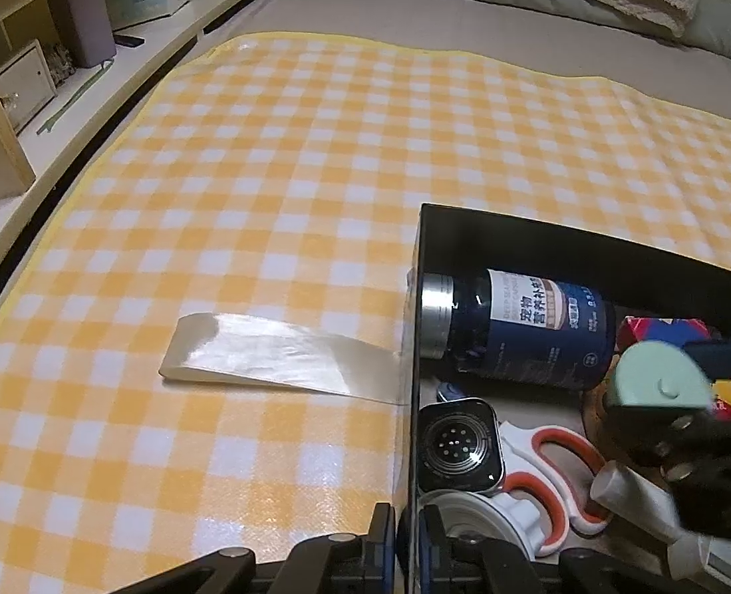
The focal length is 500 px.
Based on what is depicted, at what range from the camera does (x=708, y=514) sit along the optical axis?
0.318 feet

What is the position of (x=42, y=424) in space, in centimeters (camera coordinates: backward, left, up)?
(-21.3, 17.0, -5.6)

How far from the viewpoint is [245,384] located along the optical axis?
233 mm

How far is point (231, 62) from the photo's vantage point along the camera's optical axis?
1.619 feet

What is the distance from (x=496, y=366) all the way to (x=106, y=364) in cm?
19.9

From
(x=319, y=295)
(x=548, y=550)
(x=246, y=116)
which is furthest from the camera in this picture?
(x=246, y=116)

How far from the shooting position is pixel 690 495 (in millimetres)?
102

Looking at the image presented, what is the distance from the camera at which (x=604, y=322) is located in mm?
211

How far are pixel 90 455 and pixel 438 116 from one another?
389 millimetres

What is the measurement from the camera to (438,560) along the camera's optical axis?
0.10 meters

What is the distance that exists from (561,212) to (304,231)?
192 mm

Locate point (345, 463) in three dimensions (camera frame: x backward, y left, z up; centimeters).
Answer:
(-20.9, 0.9, -7.3)

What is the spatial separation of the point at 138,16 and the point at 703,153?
0.76m

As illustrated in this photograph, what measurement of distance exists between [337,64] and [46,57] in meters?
0.36

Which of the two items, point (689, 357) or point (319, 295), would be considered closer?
point (689, 357)

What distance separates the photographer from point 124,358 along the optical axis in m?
0.24

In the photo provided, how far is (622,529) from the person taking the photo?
18.5 cm

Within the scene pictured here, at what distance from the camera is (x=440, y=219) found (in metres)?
0.23

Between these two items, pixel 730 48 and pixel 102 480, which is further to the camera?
pixel 730 48

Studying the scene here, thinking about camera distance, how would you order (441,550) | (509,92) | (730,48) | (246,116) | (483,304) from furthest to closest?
(730,48) > (509,92) > (246,116) > (483,304) > (441,550)

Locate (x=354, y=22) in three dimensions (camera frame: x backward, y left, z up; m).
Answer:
(-0.614, 0.023, 0.384)

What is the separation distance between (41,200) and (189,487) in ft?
0.93

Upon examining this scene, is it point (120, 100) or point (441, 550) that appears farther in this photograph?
point (120, 100)
